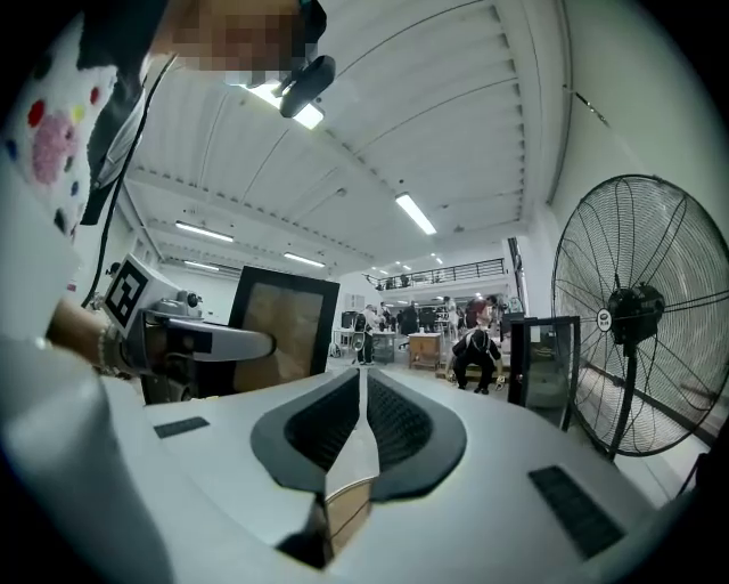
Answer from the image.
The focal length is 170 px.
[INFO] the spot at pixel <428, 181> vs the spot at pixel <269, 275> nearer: the spot at pixel <269, 275>
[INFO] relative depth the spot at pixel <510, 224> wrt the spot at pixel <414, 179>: 0.64 m
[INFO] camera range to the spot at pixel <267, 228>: 3.28 m
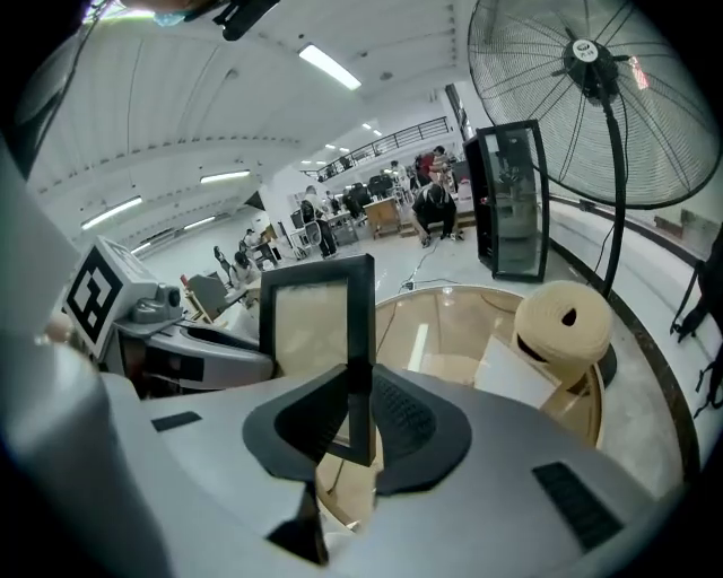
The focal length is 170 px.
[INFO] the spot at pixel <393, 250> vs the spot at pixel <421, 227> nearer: the spot at pixel <421, 227>
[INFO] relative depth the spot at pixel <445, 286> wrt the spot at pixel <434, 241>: -1.86 m
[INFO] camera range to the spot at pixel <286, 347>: 0.13 m
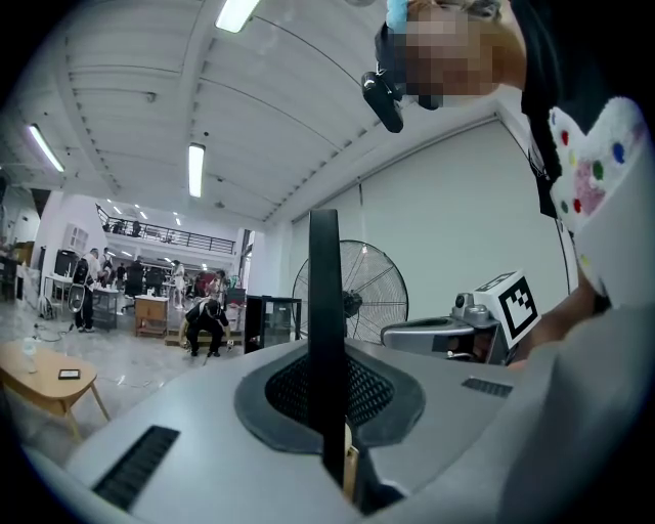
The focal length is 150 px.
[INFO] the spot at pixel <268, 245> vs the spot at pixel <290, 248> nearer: the spot at pixel <290, 248>
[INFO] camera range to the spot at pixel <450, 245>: 1.08 m
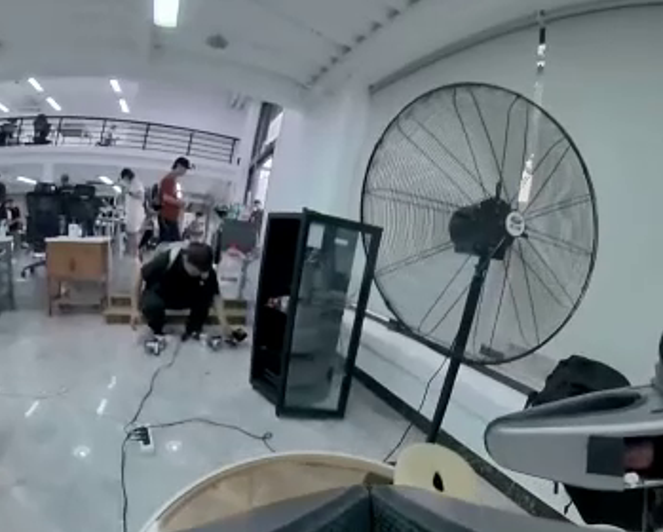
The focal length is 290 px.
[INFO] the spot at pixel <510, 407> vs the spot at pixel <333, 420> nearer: the spot at pixel <510, 407>
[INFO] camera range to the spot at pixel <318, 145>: 3.17 m
